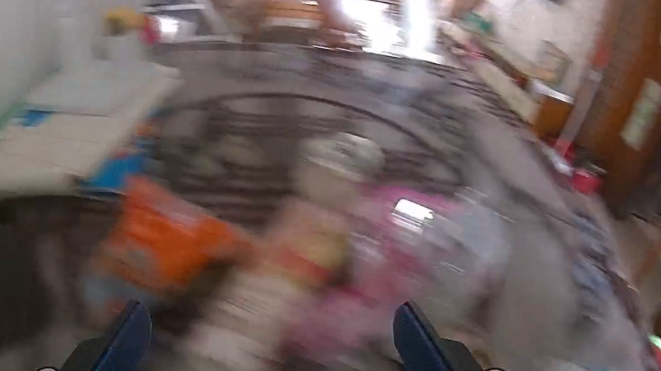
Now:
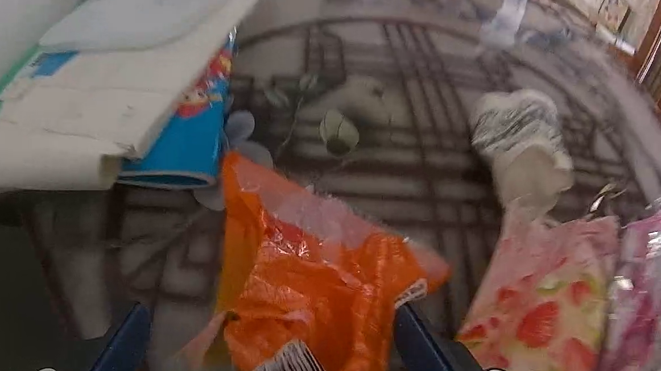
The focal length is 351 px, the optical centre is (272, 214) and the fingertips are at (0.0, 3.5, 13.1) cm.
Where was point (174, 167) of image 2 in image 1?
[108, 187]
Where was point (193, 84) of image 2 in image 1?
[124, 139]
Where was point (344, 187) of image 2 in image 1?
[205, 200]
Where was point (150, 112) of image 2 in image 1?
[95, 154]
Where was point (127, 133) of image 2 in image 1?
[81, 165]
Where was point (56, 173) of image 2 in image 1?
[40, 183]
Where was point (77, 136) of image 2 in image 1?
[50, 164]
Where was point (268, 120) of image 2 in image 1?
[171, 164]
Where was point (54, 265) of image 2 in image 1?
[28, 247]
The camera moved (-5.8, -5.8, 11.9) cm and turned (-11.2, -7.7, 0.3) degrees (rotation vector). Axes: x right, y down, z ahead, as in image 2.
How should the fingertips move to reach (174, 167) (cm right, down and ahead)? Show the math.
Match in image 1: (108, 187)
Lens distortion: significant, but it mostly cancels in the depth
Without the rotation = (108, 187) rotated by (11.2, 7.7, -0.3) degrees = (158, 120)
Shift in y = 120 - 167 = -47 px
Pixels from centre = 120 - 214 = -94 px
Depth = (focal length * move down - pixels from centre * move ahead) / shift = (351 * (-5.8) - (-94) * 11.9) / (-47) = (-2035.8 - (-1118.6)) / (-47) = -917.2 / (-47) = 19.5 cm
Right of the camera: about -5.7 cm
Down from the camera: about -2.7 cm
From the fingertips = (right, down, depth) - fingertips = (-5.7, -2.7, 19.5) - (0.0, 3.5, 13.1) = (-5.7, -6.2, 6.4) cm
Is that point where the fingertips would close? no
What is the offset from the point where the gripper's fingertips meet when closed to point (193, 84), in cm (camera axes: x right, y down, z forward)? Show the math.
Match in image 1: (124, 139)
Lens distortion: too large to triangulate
Depth by eye: about 21.7 cm
Right of the camera: about -5.2 cm
Down from the camera: about -8.6 cm
From the fingertips = (right, down, depth) - fingertips = (-5.2, -8.6, 21.7) - (0.0, 3.5, 13.1) = (-5.2, -12.1, 8.6) cm
Is that point where the fingertips would close? no
